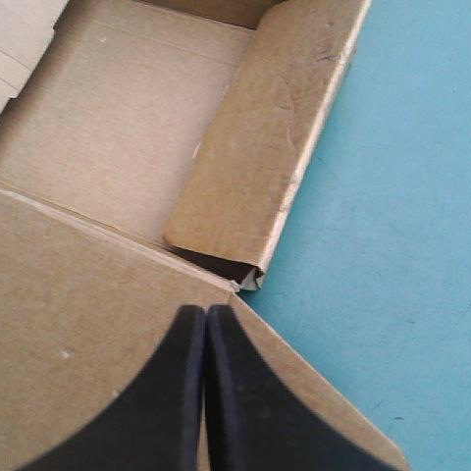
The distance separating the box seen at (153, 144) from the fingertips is 10 in.
